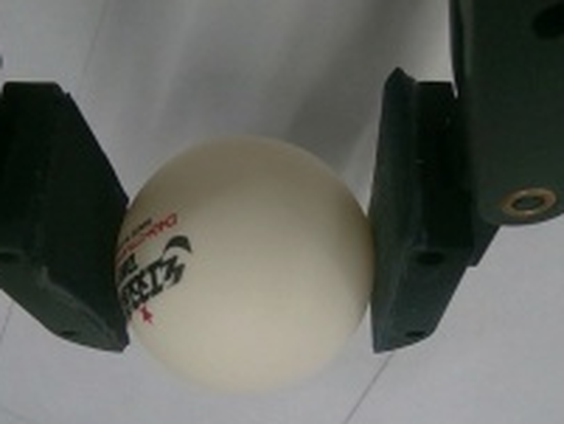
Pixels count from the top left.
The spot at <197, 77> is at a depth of 13 cm.
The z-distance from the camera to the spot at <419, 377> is 15 cm.
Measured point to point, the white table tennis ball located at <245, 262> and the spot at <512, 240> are 8 cm apart.
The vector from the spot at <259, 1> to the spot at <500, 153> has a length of 7 cm.
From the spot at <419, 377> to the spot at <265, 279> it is 9 cm.
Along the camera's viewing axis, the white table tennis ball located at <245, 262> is 7 cm out.
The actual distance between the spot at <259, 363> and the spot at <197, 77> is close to 7 cm.
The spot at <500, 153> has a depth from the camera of 7 cm.
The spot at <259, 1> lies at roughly 12 cm from the camera.
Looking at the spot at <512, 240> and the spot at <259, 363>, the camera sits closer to the spot at <259, 363>.
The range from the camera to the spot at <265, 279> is 7 cm.
